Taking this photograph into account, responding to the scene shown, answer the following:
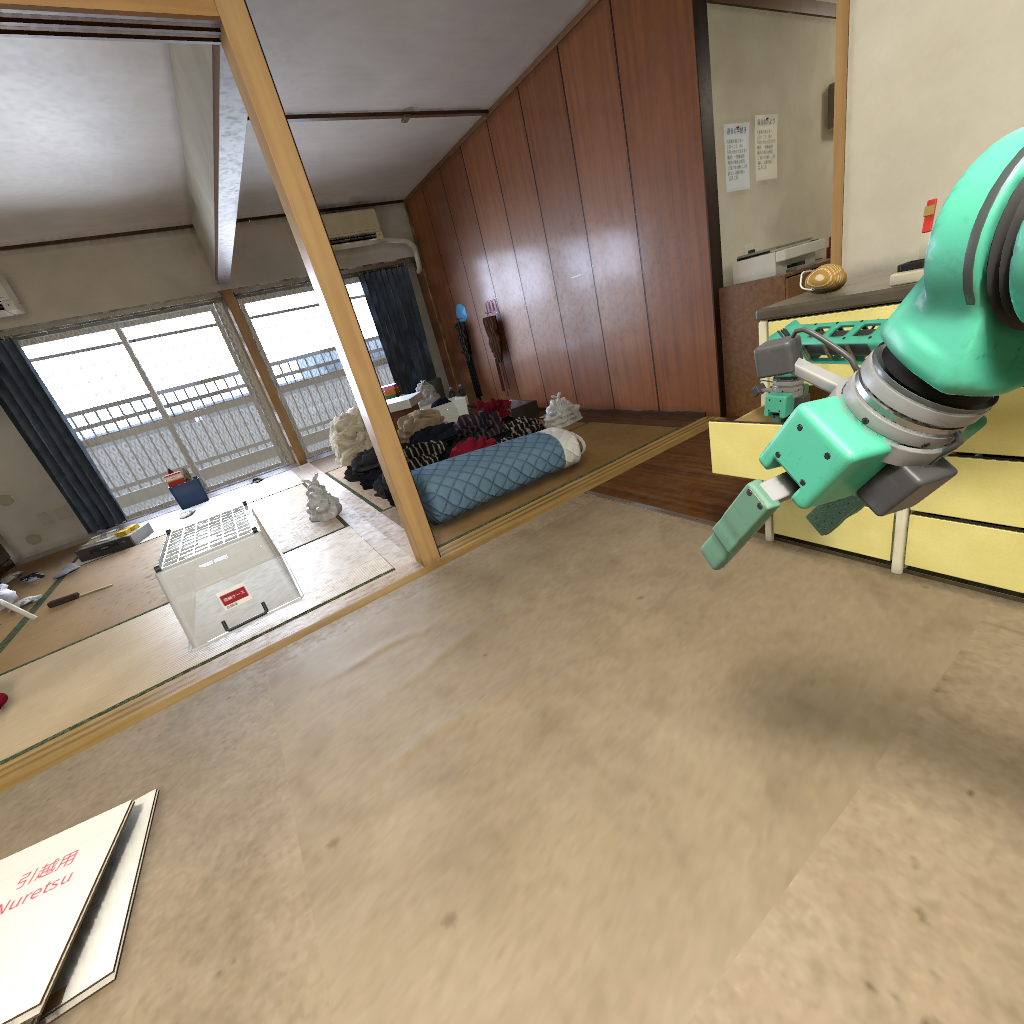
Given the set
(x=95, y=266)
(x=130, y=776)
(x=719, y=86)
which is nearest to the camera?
(x=130, y=776)

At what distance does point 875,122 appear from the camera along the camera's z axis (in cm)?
122.7

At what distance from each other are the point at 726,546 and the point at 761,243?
308.4 centimetres

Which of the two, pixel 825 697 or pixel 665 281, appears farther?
pixel 665 281

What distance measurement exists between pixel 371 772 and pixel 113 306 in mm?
4681

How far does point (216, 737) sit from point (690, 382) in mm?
2909

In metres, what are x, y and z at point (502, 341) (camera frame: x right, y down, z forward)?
(-0.092, -1.650, 4.391)

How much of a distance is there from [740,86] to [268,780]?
11.589 ft

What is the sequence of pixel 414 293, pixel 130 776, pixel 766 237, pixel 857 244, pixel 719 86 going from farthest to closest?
pixel 414 293 > pixel 766 237 > pixel 719 86 > pixel 857 244 > pixel 130 776

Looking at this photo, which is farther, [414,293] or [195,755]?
[414,293]

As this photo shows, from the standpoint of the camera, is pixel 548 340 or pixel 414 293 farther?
pixel 414 293

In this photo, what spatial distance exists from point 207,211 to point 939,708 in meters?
4.176

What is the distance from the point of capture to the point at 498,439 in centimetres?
331.4

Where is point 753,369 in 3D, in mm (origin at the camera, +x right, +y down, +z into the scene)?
(1358, -801, 2552)

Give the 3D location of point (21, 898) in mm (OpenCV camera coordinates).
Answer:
(-982, 774, 908)

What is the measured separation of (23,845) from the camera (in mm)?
1106

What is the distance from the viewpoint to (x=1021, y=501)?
95.3 centimetres

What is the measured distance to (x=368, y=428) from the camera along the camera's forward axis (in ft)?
5.691

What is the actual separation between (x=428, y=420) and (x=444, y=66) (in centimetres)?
217.2

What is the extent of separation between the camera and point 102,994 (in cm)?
77.3

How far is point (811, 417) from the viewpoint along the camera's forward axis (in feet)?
0.879

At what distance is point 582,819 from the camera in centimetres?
84.0

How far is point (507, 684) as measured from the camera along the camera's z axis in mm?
1194
